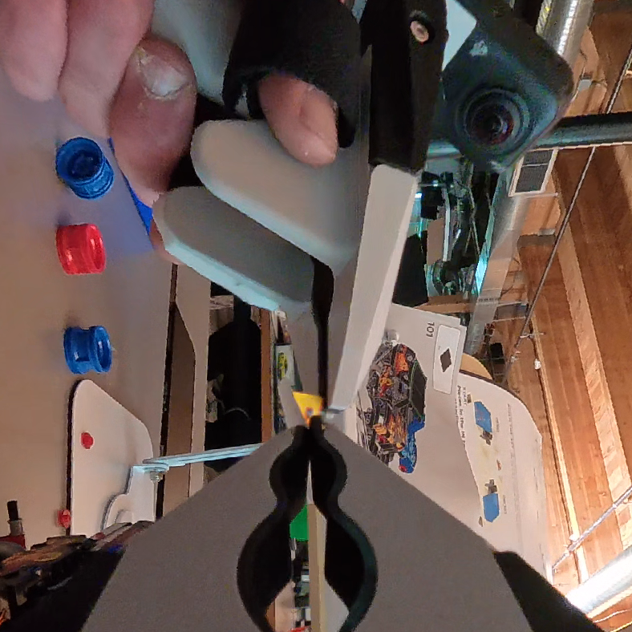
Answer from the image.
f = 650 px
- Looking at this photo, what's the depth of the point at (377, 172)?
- 185 mm
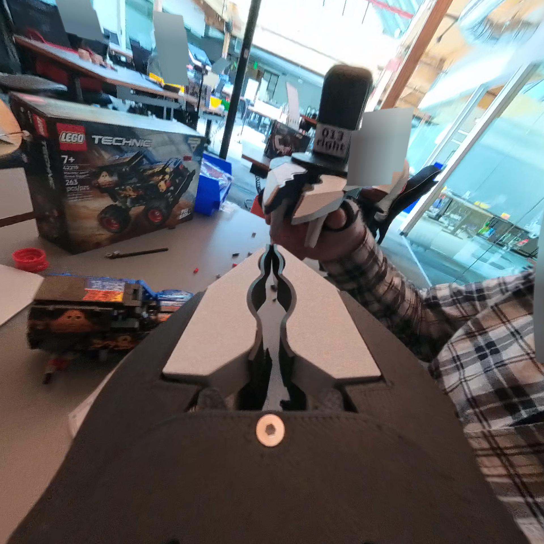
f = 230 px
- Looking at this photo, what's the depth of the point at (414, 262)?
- 3164 mm
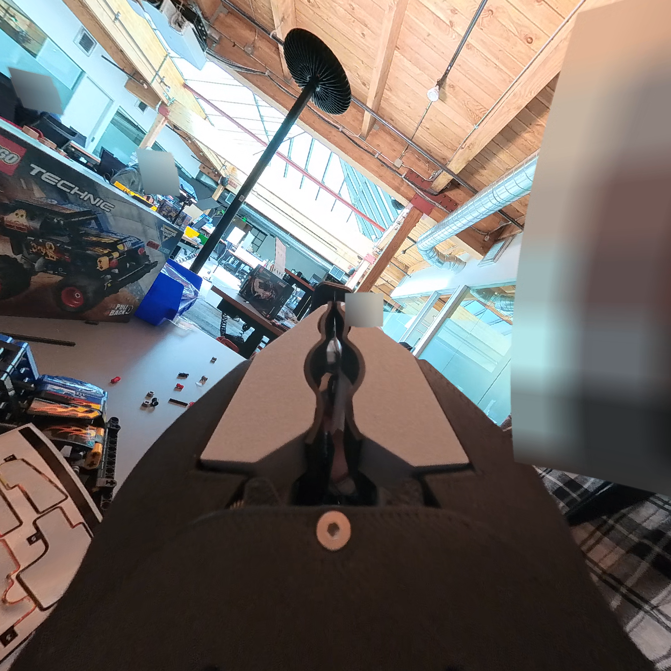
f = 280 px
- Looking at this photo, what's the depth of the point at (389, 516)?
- 51 mm
